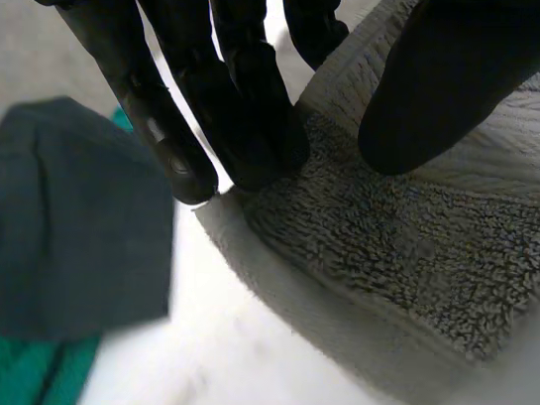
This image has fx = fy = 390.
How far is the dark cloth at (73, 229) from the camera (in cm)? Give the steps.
Actual size ≈ 18.0 cm
Edges: (73, 101), (73, 339)
Size in the image = 339 - 101 = 238 px
Depth = focal length * actual size / size in the image = 390 * 18.0 / 238 = 29.5 cm
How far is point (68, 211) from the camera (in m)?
0.27
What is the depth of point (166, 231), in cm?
29.2
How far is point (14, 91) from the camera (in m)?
0.58
